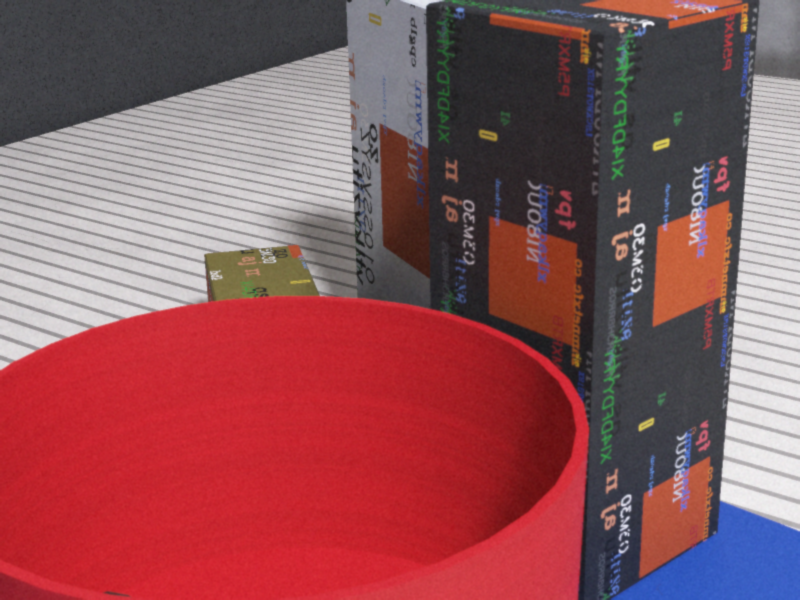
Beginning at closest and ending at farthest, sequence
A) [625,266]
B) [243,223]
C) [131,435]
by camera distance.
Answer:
1. [625,266]
2. [131,435]
3. [243,223]

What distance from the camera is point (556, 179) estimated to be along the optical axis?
38.0 cm

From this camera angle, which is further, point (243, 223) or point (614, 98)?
point (243, 223)

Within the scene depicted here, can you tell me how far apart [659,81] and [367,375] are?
5.20 inches

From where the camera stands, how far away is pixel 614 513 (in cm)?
41.8

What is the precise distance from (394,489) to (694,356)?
0.107 meters

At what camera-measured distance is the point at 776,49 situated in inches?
109.28

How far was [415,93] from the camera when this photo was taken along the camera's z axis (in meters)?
0.524

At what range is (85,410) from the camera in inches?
16.08

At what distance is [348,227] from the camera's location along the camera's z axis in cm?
78.1

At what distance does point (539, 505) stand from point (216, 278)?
320mm

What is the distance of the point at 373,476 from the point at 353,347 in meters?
0.046

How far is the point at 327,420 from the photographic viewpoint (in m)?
0.439

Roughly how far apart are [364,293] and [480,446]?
0.685 ft

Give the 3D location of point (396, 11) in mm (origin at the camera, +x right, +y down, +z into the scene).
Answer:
(-1, -114, 526)

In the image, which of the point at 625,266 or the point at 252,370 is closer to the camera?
the point at 625,266

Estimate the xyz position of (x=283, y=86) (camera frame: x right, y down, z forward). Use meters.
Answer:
(-0.098, -0.179, 1.118)

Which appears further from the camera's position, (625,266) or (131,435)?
(131,435)

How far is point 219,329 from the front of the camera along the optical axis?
42.5 centimetres

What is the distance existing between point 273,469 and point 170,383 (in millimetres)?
48

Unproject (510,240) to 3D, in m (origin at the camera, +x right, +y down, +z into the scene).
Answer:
(0.033, -0.018, 0.401)

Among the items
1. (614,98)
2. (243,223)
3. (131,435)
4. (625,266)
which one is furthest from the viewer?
(243,223)

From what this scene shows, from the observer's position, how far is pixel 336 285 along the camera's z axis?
69.7 centimetres
